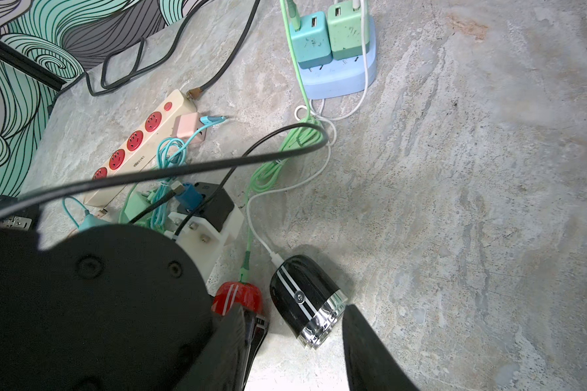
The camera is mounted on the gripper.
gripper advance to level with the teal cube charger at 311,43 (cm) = 23
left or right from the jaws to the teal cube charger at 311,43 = right
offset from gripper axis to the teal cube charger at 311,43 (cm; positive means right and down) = [2, -11]
